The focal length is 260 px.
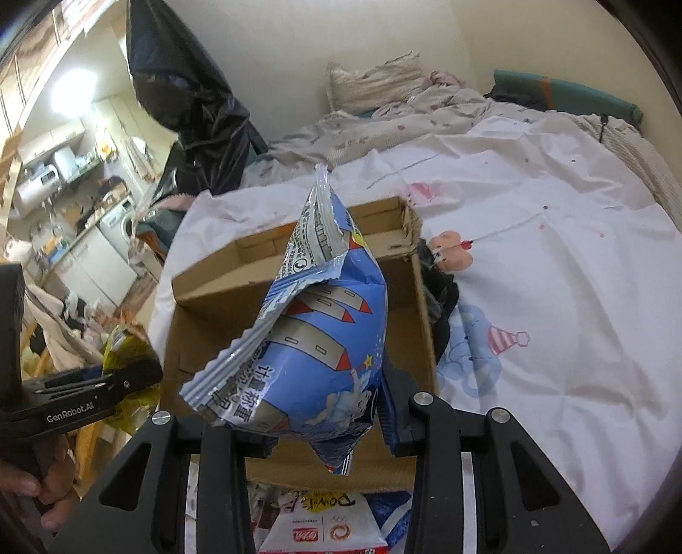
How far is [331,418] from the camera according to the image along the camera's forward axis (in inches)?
2.58

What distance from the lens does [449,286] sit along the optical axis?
11.94 inches

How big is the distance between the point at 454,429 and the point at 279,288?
0.218 feet

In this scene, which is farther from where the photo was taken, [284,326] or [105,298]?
[105,298]

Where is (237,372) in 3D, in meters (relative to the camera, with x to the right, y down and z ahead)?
(-0.023, 0.022, 0.060)

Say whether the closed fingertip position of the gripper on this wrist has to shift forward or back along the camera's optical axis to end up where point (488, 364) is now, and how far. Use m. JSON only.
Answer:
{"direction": "forward", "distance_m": 0.106}

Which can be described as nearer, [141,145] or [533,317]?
[533,317]

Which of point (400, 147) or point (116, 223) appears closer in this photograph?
point (400, 147)

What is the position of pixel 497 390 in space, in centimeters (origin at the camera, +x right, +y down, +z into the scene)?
(16.9, 10.9, 21.1)

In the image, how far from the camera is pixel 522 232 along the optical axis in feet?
1.023

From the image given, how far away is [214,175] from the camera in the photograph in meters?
0.699

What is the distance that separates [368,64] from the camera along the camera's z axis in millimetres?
1101

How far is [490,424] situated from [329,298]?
0.209 ft

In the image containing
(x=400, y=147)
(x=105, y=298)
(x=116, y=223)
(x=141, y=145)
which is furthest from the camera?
(x=141, y=145)

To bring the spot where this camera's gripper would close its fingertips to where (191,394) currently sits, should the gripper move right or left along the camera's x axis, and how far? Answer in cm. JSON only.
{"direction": "left", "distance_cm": 3.5}

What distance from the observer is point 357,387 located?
71 mm

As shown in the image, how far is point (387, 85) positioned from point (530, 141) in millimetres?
1036

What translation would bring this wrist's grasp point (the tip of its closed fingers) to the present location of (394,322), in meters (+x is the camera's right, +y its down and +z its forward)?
(0.071, 0.008, 0.160)

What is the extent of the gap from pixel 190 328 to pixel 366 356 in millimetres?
296

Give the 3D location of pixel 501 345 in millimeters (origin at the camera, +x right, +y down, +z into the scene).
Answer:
(188, 68, 240)

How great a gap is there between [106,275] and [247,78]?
217.2 centimetres

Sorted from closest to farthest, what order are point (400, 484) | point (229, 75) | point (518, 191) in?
point (400, 484), point (518, 191), point (229, 75)

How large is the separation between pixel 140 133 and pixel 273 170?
2.987m

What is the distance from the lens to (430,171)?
1.839 feet

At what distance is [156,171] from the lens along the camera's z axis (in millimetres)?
2543

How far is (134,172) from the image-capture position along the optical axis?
7.262 feet

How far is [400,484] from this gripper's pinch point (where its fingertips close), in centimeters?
11.2
